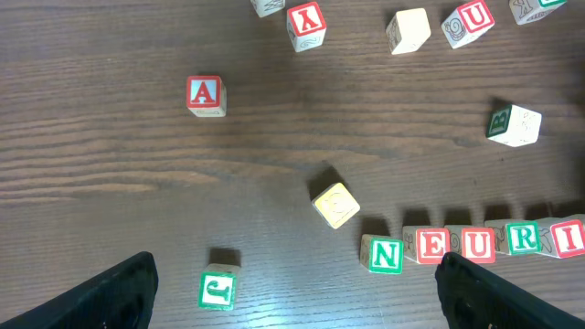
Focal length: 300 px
To keep a tool well away from the loose yellow cube located at [335, 203], on which side of the green cube located at [218, 290] should it wait, left or right in the image?
left
Moving the center of a region of interest from the loose yellow cube located at [335, 203] over to the green cube located at [218, 290], is the horizontal move to the right or left?
left
Cropping slivers off the image's upper edge, which object is lost sooner, the green cube located at [218, 290] or the loose yellow cube located at [335, 203]?
the loose yellow cube
